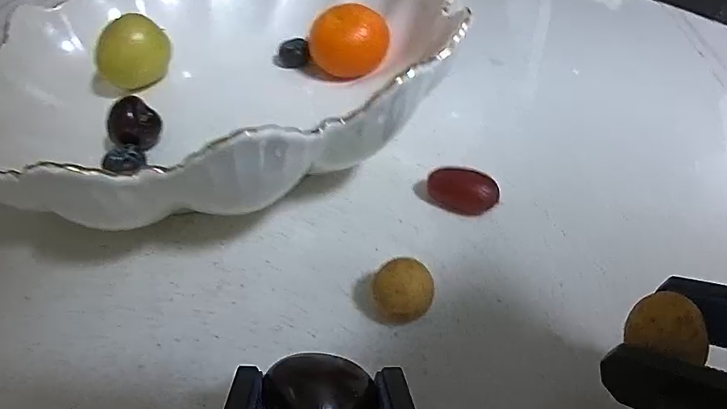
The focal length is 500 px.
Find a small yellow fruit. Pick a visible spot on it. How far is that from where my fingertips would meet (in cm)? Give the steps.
Where the fingertips would meet: at (317, 383), depth ≈ 13.1 cm
Small yellow fruit: at (402, 284), depth ≈ 16.6 cm
Forward = object depth - fingertip depth = 16.6 - 13.1 = 3.5 cm
Right of the fingertips ≈ 2.9 cm
Down from the fingertips ≈ -2.5 cm
Total distance = √(forward² + right² + down²) = √(3.5² + 2.9² + (-2.5)²) = 5.2 cm
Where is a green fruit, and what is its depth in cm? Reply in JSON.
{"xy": [133, 51], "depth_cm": 25.8}
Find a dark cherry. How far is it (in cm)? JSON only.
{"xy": [321, 404], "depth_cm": 10.6}
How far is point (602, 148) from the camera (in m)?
0.238
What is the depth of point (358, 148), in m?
0.189
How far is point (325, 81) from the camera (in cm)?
27.1
